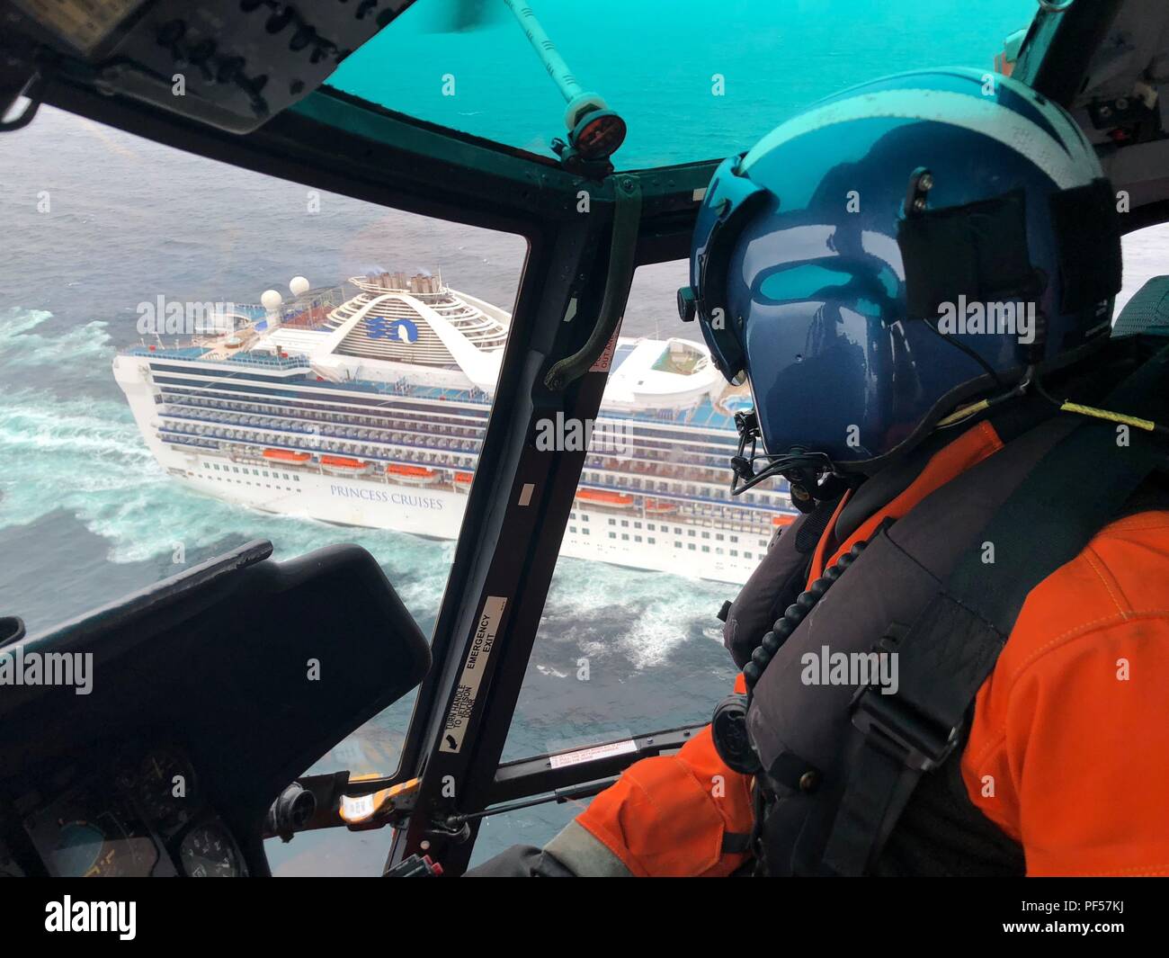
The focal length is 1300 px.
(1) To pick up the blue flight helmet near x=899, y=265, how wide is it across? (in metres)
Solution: 0.233 metres
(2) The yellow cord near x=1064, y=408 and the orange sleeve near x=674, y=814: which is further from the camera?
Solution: the orange sleeve
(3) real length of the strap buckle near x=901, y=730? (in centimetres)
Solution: 6.8 centimetres
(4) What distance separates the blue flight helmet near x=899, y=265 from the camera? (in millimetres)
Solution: 856 millimetres
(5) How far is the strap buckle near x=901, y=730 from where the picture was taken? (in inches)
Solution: 31.3 inches
